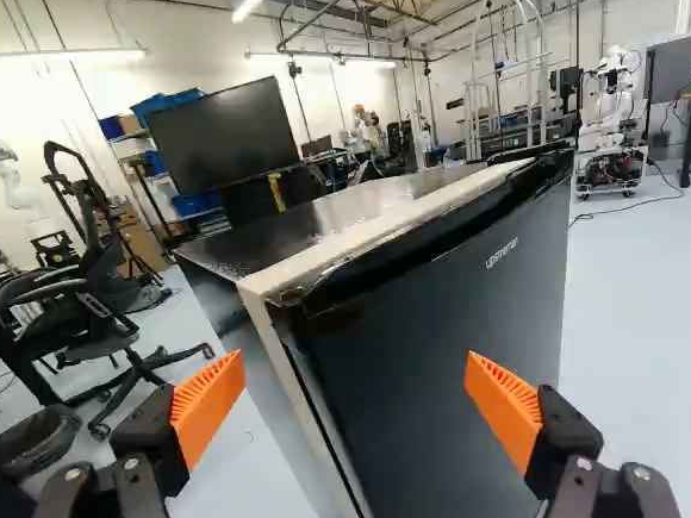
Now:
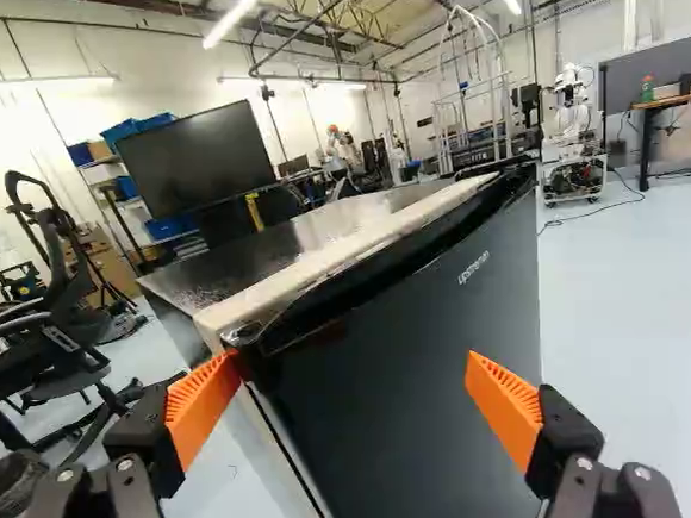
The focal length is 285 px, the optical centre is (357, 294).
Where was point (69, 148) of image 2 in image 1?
[101, 121]
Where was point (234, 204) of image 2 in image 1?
[257, 183]
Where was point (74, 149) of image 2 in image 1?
[105, 122]
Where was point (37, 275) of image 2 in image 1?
[70, 244]
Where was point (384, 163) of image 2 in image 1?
[409, 147]
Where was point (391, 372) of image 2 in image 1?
[416, 346]
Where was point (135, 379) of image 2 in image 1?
[161, 347]
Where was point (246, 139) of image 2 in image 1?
[271, 117]
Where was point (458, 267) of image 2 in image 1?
[486, 251]
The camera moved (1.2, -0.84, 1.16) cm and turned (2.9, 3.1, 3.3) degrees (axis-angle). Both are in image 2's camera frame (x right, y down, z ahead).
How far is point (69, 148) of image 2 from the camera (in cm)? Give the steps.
Match in image 1: (101, 121)
Lens distortion: too large to triangulate
Depth ≈ 275.0 cm
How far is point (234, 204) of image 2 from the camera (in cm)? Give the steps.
Match in image 1: (257, 183)
Lens distortion: small
Without the rotation = (257, 183) rotated by (-2.9, -3.1, -3.3) degrees = (235, 204)
Shift in x = 235 - 234 = 1 px, too small to triangulate
Depth ≈ 359.5 cm
